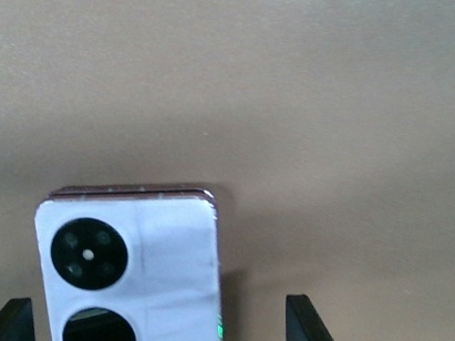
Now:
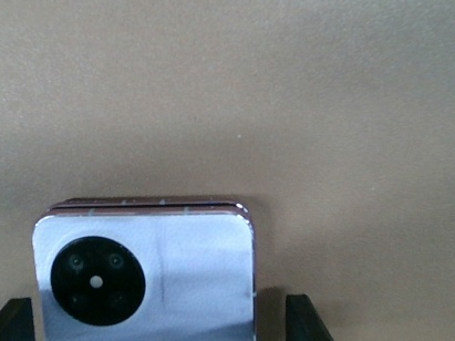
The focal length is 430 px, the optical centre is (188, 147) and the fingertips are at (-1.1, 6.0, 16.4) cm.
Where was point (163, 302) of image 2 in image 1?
[143, 270]
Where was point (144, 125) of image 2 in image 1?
[133, 117]
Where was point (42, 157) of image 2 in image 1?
[43, 150]
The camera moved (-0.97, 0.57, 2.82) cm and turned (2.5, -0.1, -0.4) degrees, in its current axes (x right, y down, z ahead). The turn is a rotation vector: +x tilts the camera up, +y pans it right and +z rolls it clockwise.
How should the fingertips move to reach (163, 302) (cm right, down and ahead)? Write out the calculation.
In image 1: (143, 270)
Lens distortion: small
Corrected for the turn = (143, 270) rotated by (-2.5, 0.1, 0.4) degrees = (142, 290)
Disparity in x = 142 − 163 = -21 px
Pixels from centre = 142 − 188 = -46 px
Depth = (focal length × move right − pixels from centre × move ahead) / disparity = (430 × (-0.97) − (-46) × 2.82) / (-21) = (-417.1 − (-129.72)) / (-21) = -287.38 / (-21) = 13.7 cm
Right of the camera = (x − centre x) × depth / focal length = (163 − 188) × 13.7 / 430 = -0.8 cm
Down from the camera = (y − centre y) × depth / focal length = (302 − 147) × 13.7 / 430 = 4.9 cm
Offset = (right, down, depth) − fingertips = (-0.8, 4.9, 13.7) − (-1.1, 6.0, 16.4) = (0.3, -1.1, -2.7) cm
Between the fingers? maybe
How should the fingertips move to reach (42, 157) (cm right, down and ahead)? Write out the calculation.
In image 1: (43, 150)
Lens distortion: small, but the point shifts too little to triangulate reliably
Depth by eye ≈ 15.1 cm
Right of the camera = (x − centre x) × depth / focal length = (42 − 188) × 15.1 / 430 = -5.1 cm
Down from the camera = (y − centre y) × depth / focal length = (157 − 147) × 15.1 / 430 = 0.4 cm
Offset = (right, down, depth) − fingertips = (-5.1, 0.4, 15.1) − (-1.1, 6.0, 16.4) = (-4.0, -5.6, -1.3) cm
Between the fingers? no
